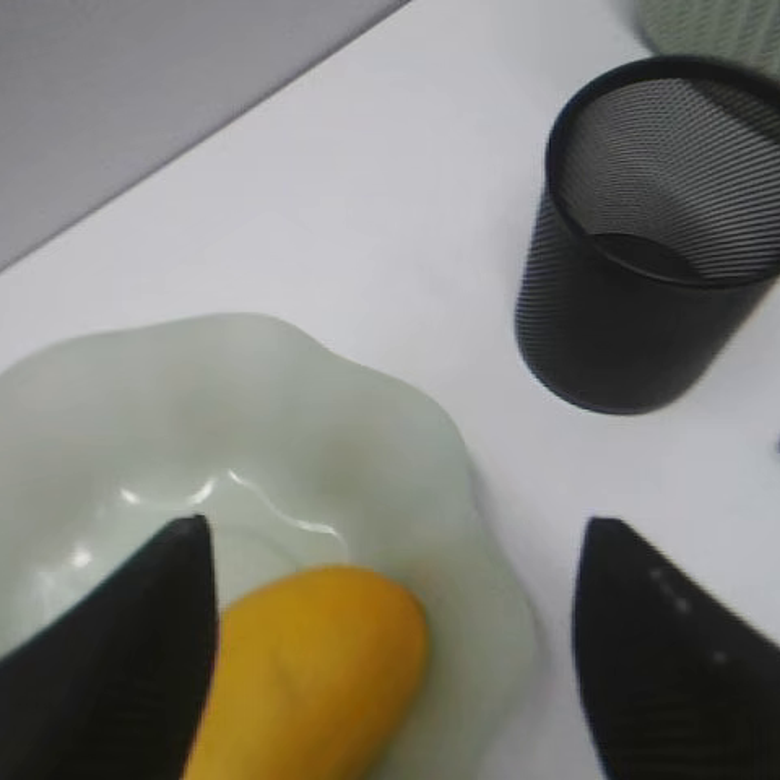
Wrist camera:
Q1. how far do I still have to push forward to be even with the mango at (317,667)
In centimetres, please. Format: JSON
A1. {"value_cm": 7.7}

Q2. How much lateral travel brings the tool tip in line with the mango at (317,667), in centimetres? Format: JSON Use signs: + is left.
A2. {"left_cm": 1.8}

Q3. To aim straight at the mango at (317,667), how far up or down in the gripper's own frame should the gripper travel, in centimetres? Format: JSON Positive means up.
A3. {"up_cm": -8.7}

